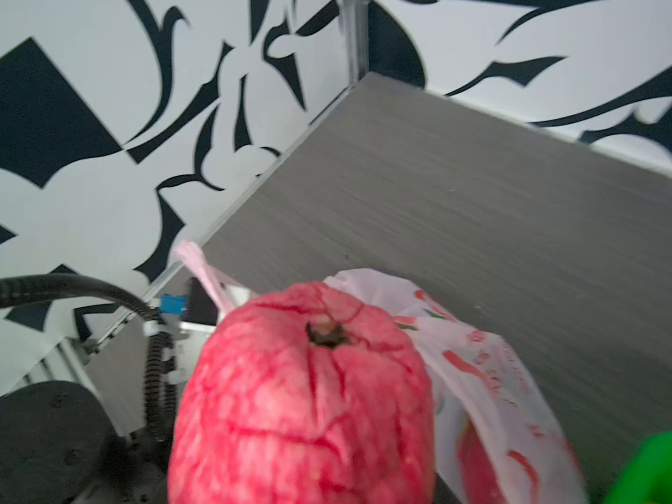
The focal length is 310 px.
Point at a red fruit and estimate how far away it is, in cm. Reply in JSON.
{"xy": [301, 461], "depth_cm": 5.8}
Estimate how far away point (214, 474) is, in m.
0.06
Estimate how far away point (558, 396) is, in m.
0.33
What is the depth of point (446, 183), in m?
0.48
